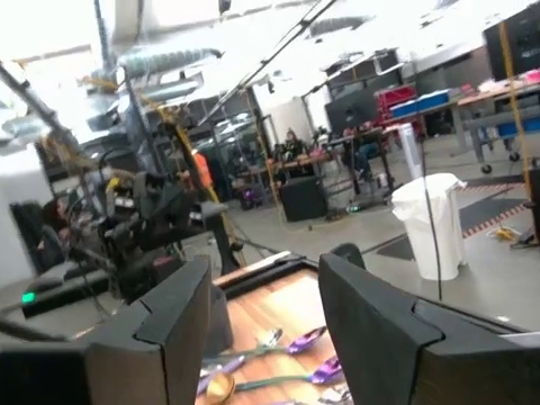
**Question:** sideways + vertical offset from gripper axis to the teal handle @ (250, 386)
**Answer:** The alignment correction needed for the teal handle @ (250, 386) in gripper coordinates is 0.6 cm to the right and 33.0 cm down.

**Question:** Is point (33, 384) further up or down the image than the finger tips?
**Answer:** Point (33, 384) is further down in the image.

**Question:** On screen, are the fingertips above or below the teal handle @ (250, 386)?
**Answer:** The fingertips appear above the teal handle @ (250, 386) in the 2D image.

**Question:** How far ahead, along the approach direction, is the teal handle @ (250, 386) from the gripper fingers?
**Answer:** Ignoring sideways offset, the teal handle @ (250, 386) is ahead of the fingertips along the gripper's axis by 26.2 cm.

